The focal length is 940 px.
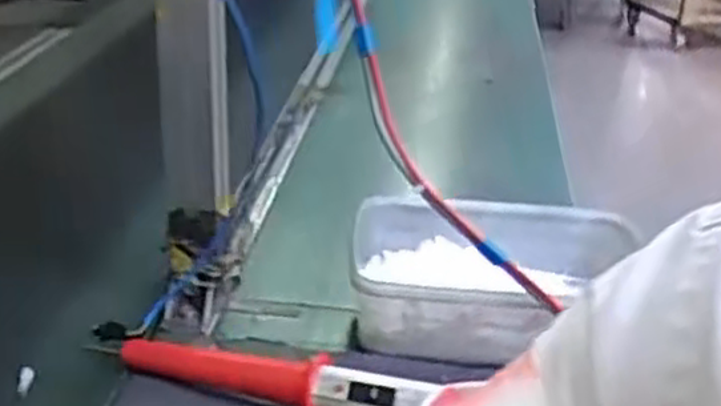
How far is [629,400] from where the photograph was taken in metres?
0.22

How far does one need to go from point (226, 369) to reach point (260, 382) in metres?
0.03

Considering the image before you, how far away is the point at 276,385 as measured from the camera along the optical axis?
0.62 metres

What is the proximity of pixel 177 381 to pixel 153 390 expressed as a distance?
0.059ft

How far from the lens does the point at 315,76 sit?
4.295 feet

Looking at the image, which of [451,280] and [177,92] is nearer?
[451,280]

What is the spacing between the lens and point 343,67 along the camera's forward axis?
1.33 m

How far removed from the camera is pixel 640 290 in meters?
0.23

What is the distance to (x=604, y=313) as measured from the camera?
0.23 m

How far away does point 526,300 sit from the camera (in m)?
0.65

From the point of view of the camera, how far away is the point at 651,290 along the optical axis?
228 millimetres

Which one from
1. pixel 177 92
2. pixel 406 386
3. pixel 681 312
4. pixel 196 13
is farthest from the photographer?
pixel 177 92

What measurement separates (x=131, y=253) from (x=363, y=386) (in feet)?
0.88

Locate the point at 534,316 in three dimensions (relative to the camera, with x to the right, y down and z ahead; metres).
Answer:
(0.121, 0.079, 0.664)

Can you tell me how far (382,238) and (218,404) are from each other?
0.23 metres

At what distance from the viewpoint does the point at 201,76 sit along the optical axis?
0.88 metres

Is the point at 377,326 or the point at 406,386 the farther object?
the point at 377,326

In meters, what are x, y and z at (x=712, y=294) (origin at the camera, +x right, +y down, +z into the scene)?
(0.077, 0.020, 0.213)

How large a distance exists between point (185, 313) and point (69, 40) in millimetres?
1002

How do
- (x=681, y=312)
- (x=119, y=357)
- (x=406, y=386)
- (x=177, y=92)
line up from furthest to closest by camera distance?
(x=177, y=92)
(x=119, y=357)
(x=406, y=386)
(x=681, y=312)

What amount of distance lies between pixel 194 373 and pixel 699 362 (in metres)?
0.47

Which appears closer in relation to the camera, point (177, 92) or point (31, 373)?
point (31, 373)

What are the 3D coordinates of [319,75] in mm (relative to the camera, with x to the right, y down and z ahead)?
(-57, -176, 1309)
